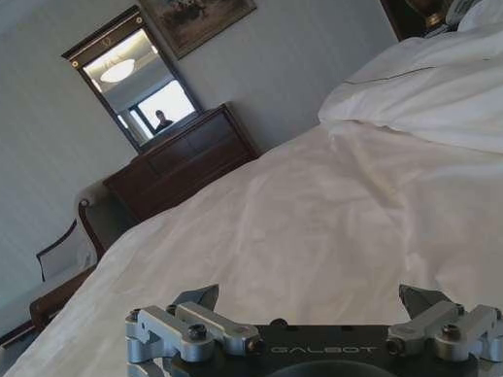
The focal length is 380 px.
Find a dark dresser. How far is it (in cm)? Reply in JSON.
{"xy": [213, 144], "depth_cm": 301.0}
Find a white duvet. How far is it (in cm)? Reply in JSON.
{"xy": [308, 235], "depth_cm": 59.9}
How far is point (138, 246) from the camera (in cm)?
120.0
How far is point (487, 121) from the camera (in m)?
0.498
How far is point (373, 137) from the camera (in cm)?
85.7
